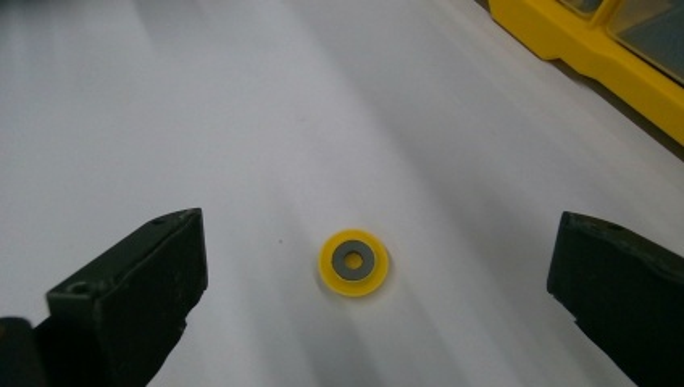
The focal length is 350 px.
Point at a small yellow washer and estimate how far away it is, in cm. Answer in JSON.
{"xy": [352, 260], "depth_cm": 15.3}
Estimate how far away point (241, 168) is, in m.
0.18
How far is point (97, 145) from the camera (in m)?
0.19
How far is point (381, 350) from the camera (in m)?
0.14
